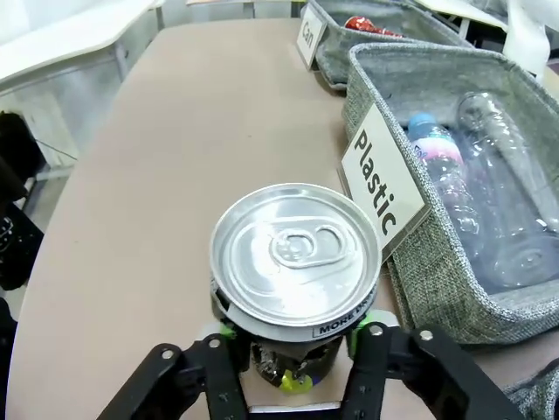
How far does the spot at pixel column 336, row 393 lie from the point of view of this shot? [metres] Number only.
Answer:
0.179
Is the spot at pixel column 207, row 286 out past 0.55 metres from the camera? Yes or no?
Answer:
No.
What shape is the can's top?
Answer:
Round
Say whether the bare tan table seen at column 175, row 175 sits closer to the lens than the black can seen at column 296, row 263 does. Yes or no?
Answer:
No.
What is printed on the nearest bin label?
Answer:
It has the word "Plastic" in black letters.
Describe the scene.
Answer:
A black gripper holds a drink can above a tan table. To the right are grey fabric bins with white labels, one of them holding clear plastic bottles. Another bin further back has something red in it.
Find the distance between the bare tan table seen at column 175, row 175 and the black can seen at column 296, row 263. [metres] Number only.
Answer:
0.229
